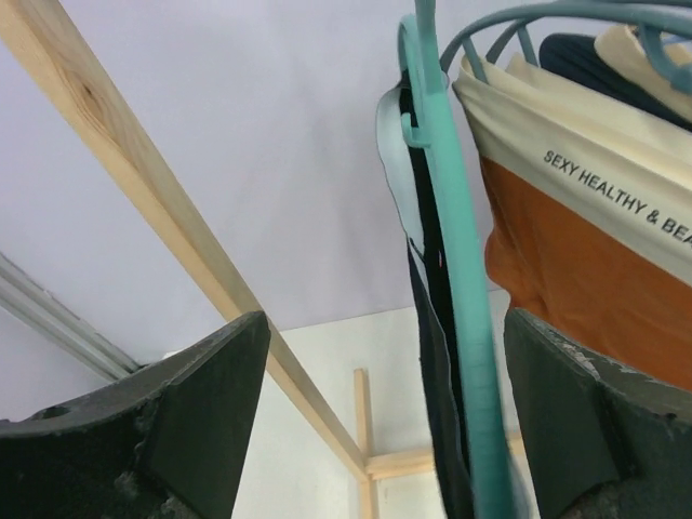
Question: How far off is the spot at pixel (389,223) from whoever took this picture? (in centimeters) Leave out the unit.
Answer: 57

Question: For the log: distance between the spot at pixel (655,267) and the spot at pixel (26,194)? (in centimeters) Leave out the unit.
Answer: 59

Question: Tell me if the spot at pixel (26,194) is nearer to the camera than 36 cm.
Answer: No

